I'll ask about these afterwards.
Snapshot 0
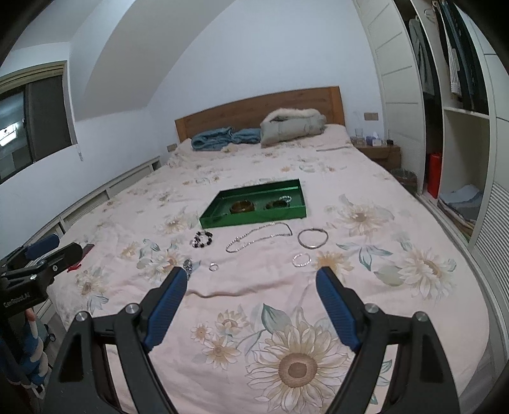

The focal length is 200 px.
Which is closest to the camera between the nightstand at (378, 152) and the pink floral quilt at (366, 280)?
The pink floral quilt
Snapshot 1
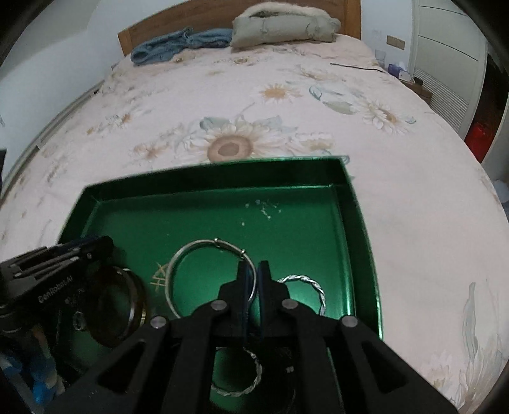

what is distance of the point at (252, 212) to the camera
~0.16 m
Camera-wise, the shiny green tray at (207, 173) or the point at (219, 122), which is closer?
The shiny green tray at (207, 173)
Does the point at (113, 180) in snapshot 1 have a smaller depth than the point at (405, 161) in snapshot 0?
Yes
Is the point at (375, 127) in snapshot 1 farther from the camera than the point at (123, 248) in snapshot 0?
No
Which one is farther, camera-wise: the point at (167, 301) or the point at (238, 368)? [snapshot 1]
The point at (167, 301)
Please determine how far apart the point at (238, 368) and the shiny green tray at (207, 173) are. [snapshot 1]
~0.15 m
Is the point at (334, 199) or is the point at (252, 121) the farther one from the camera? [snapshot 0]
The point at (252, 121)
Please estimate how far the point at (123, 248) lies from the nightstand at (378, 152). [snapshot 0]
~1.86 m
